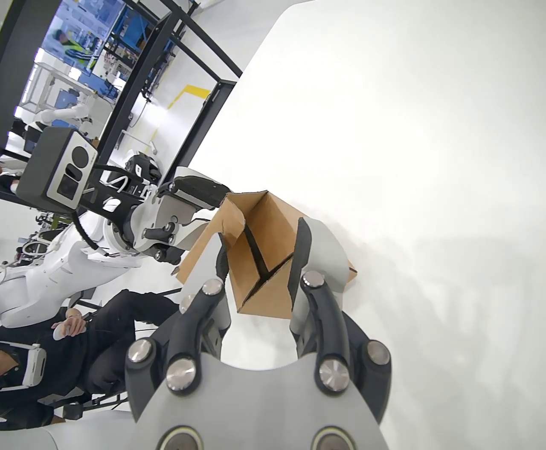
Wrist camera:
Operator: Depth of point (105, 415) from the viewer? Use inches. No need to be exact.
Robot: Point (105, 415) sits about 15 in away.
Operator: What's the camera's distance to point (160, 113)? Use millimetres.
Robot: Roughly 2641 mm.
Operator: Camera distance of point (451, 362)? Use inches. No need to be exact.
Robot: I'd say 6 in.
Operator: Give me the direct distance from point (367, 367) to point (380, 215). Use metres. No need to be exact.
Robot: Close to 0.17 m.
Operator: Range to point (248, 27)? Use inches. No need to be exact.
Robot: I'd estimate 70 in.
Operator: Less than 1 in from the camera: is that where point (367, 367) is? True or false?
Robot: False.
